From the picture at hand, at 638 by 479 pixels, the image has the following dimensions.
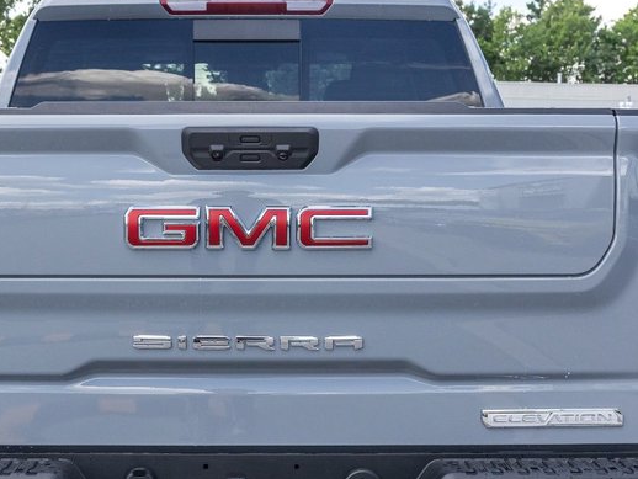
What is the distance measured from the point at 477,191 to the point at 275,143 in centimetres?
49

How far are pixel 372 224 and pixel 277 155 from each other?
0.28 m

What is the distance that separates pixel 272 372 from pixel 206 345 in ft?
0.59

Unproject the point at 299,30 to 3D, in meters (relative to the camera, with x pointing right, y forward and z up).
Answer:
(-0.07, 4.76, 0.77)

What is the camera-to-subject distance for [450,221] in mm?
3048

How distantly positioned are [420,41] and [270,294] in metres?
2.12

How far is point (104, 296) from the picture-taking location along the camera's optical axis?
3.00 m

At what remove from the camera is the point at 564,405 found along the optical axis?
3.10m

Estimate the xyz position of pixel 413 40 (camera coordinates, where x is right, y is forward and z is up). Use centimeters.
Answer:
(35, 490, 75)

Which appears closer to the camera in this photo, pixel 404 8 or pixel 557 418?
pixel 557 418

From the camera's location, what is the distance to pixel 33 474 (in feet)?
9.78

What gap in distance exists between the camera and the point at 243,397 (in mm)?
3062

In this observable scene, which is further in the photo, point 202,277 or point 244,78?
point 244,78

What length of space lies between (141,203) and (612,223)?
1124 mm

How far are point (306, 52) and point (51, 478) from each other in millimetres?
2260

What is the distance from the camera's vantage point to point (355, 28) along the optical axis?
15.8 feet

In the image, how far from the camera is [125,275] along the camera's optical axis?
3.00m

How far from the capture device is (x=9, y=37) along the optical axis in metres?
57.5

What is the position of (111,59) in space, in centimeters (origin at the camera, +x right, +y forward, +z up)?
(-76, 468, 66)

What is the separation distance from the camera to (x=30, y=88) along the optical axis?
15.3 ft

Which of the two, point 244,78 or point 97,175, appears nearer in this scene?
point 97,175
